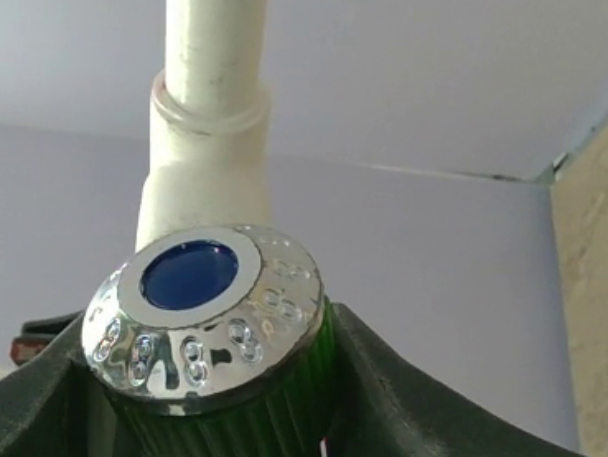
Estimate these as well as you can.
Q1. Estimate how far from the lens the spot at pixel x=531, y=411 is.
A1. 785 millimeters

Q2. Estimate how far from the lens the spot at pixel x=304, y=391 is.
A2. 110 millimeters

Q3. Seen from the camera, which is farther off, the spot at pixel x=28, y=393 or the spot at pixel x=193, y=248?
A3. the spot at pixel x=193, y=248

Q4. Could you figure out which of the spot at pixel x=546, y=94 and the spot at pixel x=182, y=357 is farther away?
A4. the spot at pixel x=546, y=94

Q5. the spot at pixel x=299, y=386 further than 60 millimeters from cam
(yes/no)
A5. yes

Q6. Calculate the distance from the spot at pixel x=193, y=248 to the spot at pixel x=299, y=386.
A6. 31 millimeters

